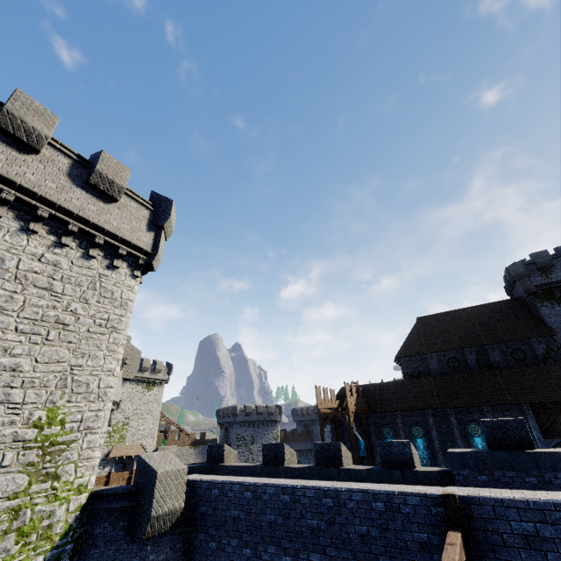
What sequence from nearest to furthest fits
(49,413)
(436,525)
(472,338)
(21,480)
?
(436,525), (21,480), (49,413), (472,338)

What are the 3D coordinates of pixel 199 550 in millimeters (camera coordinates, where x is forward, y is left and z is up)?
(9977, 2884, -9587)

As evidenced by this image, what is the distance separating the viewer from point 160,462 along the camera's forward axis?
10.2 m

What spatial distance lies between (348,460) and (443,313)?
3029 centimetres

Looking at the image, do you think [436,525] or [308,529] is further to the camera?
[308,529]

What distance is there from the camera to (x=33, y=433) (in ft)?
27.9

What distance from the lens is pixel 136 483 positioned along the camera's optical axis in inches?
387

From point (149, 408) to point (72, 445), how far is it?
41344 mm

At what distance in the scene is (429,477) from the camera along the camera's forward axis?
1052cm

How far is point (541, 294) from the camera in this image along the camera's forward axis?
29828mm

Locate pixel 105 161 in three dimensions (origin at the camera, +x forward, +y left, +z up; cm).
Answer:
(1217, 759, 515)

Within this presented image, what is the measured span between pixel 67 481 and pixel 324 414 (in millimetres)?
22466

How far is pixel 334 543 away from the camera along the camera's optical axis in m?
7.99

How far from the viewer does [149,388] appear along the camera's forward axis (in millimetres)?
45906

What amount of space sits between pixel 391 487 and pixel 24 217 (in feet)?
48.5

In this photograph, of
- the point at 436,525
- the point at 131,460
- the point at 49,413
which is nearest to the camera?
the point at 436,525

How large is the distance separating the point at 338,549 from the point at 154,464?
6.54 m

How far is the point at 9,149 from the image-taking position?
9641 mm

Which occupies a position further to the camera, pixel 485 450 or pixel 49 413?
pixel 485 450

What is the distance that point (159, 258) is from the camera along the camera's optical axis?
14.1m

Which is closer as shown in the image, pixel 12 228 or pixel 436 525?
pixel 436 525

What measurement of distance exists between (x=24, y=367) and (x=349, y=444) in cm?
3136

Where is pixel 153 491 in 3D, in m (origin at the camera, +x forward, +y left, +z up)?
(9.30, 4.20, -6.99)
